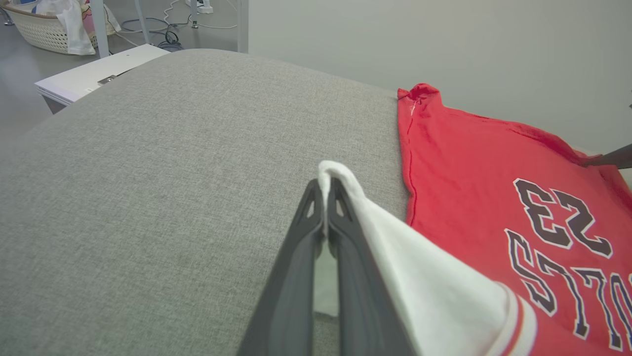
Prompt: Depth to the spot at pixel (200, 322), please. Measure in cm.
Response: approximately 13.1 cm

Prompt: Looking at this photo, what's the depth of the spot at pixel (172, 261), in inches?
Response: approximately 5.8 in

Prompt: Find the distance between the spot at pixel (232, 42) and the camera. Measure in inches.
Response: approximately 52.9 in

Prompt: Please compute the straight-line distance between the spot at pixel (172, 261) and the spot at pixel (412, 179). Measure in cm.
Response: approximately 20.0 cm

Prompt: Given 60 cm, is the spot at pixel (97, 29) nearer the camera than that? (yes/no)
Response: no

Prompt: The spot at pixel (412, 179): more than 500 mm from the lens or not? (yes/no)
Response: no

